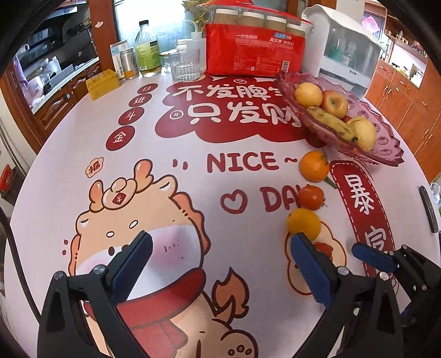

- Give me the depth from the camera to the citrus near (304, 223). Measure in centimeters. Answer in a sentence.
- The camera sees the citrus near (304, 223) at a depth of 14.2 cm.
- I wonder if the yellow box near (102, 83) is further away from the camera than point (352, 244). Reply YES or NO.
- YES
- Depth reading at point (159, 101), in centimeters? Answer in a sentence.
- Point (159, 101) appears at a camera distance of 30.8 cm.
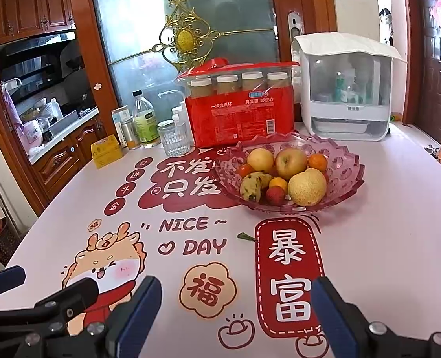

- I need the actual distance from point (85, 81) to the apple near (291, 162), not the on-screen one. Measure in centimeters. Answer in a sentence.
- The straight-line distance between point (85, 81) and the apple near (291, 162) is 230.1 cm.
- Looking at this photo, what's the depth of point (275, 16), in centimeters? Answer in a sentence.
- The camera's distance to point (275, 16) comes out to 62.2 cm.
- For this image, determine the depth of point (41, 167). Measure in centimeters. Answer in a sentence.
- The camera's distance to point (41, 167) comes out to 126.3 cm.
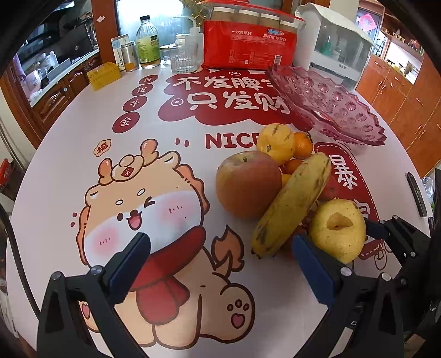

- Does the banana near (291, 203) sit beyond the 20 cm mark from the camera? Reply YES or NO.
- NO
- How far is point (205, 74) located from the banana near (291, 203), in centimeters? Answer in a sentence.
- distance from point (205, 74) to the banana near (291, 203) is roughly 41.1 cm
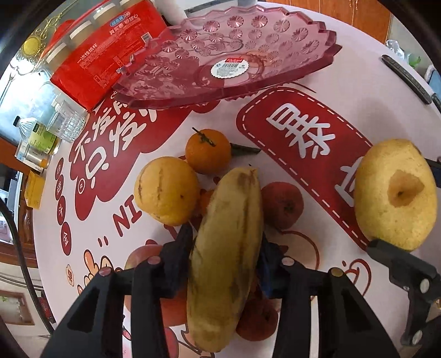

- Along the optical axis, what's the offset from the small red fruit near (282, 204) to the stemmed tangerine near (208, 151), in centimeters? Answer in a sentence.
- From the viewpoint, the stemmed tangerine near (208, 151) is farther than the small red fruit near (282, 204) by approximately 2.2 cm.
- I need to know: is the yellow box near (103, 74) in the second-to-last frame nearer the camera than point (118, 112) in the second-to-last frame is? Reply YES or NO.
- NO
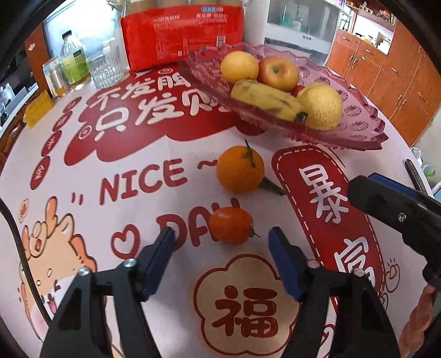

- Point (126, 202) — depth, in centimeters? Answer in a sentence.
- The camera sees point (126, 202) at a depth of 13.8 cm.
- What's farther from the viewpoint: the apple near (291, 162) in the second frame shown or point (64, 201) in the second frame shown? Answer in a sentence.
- Between the apple near (291, 162) in the second frame shown and point (64, 201) in the second frame shown, the greater distance from the camera belongs to point (64, 201) in the second frame shown.
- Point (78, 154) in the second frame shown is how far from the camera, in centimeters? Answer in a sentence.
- Point (78, 154) in the second frame shown appears at a camera distance of 164.8 cm.
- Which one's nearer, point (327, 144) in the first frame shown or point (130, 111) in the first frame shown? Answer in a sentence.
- Point (327, 144) in the first frame shown and point (130, 111) in the first frame shown differ in depth, and the closer of them is point (327, 144) in the first frame shown.
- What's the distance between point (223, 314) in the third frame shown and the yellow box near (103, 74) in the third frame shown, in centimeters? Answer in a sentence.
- The 3D distance between point (223, 314) in the third frame shown and the yellow box near (103, 74) in the third frame shown comes to 63.3 cm.
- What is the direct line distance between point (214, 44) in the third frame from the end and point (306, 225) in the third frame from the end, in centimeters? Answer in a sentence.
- Going straight from point (214, 44) in the third frame from the end to point (306, 225) in the third frame from the end covers 46.2 cm.
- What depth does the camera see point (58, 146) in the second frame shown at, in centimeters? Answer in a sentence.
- By my estimate, point (58, 146) in the second frame shown is 144.1 cm from the camera.
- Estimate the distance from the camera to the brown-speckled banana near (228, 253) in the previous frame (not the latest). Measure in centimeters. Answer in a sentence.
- Along the camera's viewing axis, the brown-speckled banana near (228, 253) in the previous frame (not the latest) is 7.4 cm out.
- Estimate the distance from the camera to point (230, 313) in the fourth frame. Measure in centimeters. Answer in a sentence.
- In camera coordinates, point (230, 313) in the fourth frame has a depth of 6.9 cm.
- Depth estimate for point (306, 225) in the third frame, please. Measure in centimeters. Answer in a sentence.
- Point (306, 225) in the third frame appears at a camera distance of 16.6 cm.
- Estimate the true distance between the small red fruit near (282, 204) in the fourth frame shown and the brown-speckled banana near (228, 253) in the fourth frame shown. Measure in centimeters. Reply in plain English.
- Straight-line distance, the small red fruit near (282, 204) in the fourth frame shown to the brown-speckled banana near (228, 253) in the fourth frame shown: 5.3 cm.
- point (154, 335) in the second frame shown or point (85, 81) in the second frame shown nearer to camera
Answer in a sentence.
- Looking at point (154, 335) in the second frame shown and point (85, 81) in the second frame shown, the camera sits closer to point (154, 335) in the second frame shown.
